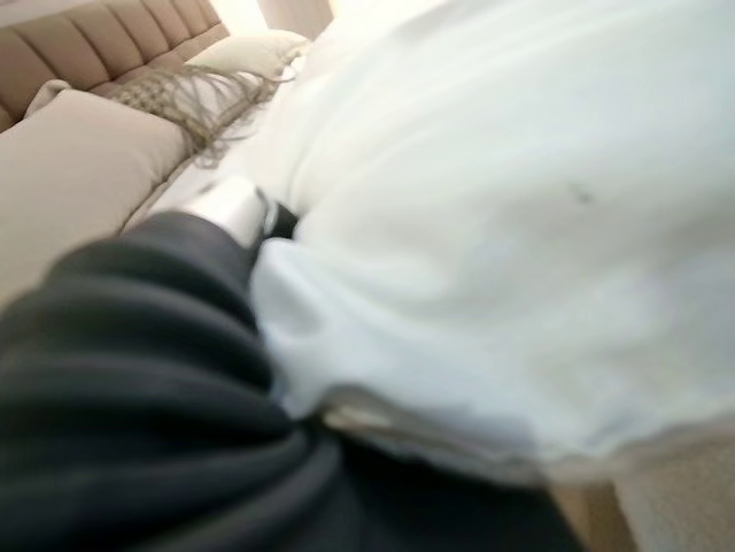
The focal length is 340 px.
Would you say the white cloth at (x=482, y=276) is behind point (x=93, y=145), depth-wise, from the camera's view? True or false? False
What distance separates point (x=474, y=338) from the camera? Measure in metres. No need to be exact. ~0.08 m
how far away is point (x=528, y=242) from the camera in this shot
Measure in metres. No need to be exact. ~0.08 m
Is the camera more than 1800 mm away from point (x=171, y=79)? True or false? False
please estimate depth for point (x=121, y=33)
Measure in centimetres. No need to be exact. ~113 cm
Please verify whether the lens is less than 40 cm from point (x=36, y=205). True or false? False
